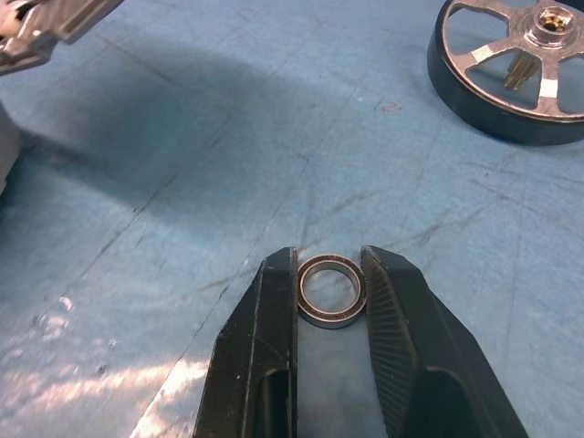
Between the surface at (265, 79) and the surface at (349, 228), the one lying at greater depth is the surface at (265, 79).
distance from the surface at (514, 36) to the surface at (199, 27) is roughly 148mm
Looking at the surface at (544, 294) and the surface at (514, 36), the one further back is the surface at (514, 36).
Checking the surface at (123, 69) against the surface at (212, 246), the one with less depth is the surface at (212, 246).
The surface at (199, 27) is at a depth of 185mm.
